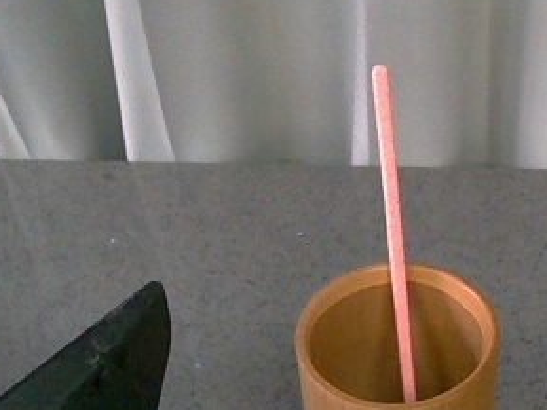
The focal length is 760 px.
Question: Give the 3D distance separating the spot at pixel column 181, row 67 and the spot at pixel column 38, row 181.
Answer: 16.5 cm

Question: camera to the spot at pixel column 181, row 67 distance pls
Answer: 63.4 cm

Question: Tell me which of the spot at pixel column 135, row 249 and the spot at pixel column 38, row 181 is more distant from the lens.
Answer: the spot at pixel column 38, row 181

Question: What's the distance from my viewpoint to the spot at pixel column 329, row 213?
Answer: 60.8 cm

